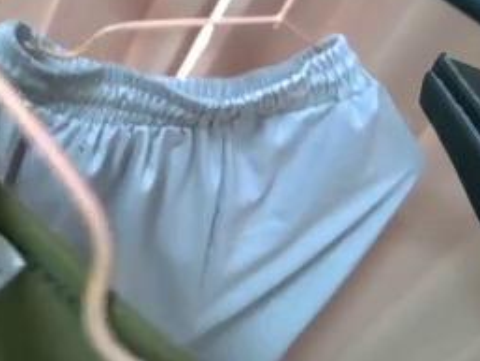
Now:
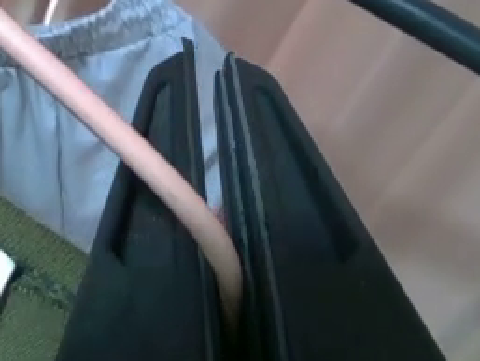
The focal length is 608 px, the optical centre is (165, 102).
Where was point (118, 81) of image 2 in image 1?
[290, 143]
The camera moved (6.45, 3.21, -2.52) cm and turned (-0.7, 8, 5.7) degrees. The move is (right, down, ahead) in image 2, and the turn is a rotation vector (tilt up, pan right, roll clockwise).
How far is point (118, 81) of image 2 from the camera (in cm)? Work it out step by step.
Match in image 1: (290, 143)
Lens distortion: small
With the camera's turn undone = (290, 143) rotated by (0.7, -8, -5.7) degrees = (207, 127)
Shift in x = 207 - 118 = 89 px
Pixels from centre = 207 - 165 = 42 px
Depth = (focal length × move right - pixels from centre × move ahead) / shift = (608 × 6.45 - 42 × (-2.52)) / 89 = (3921.6 - (-105.84)) / 89 = 4027.44 / 89 = 45.3 cm
